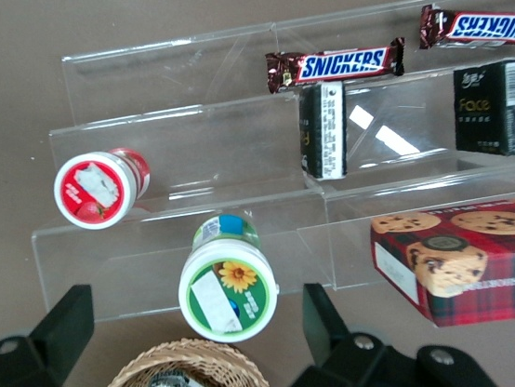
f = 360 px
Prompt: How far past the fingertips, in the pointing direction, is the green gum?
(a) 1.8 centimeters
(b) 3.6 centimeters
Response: (b) 3.6 centimeters

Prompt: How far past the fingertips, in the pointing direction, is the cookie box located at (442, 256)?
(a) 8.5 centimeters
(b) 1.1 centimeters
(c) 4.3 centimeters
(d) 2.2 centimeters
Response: (c) 4.3 centimeters

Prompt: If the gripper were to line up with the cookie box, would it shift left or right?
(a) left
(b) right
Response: (b) right

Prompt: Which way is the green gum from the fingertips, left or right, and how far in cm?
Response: right by 1.2 centimeters

